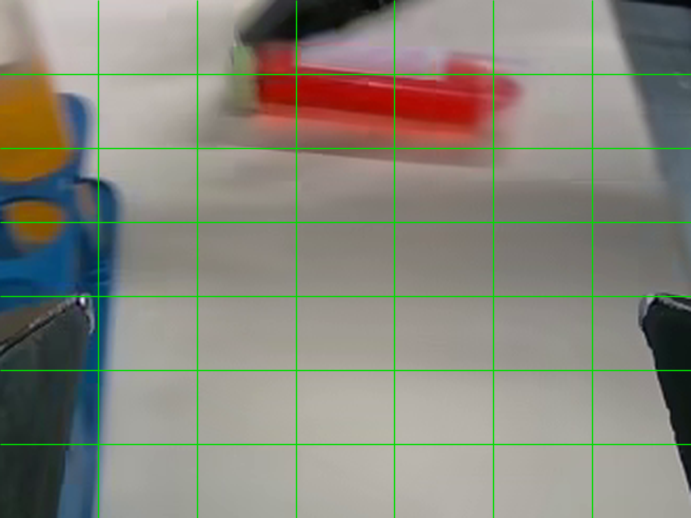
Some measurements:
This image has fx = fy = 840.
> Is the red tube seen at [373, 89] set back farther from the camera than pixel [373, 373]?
yes
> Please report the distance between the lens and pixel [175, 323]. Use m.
about 0.262 metres
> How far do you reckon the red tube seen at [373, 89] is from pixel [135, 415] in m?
about 0.157 metres
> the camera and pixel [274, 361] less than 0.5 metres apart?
yes
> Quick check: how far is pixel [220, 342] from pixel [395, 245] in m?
about 0.070 metres
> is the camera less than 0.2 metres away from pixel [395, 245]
no
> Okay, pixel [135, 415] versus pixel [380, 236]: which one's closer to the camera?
pixel [135, 415]
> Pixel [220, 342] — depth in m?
about 0.256 metres
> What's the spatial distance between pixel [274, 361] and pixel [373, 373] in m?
about 0.030 metres
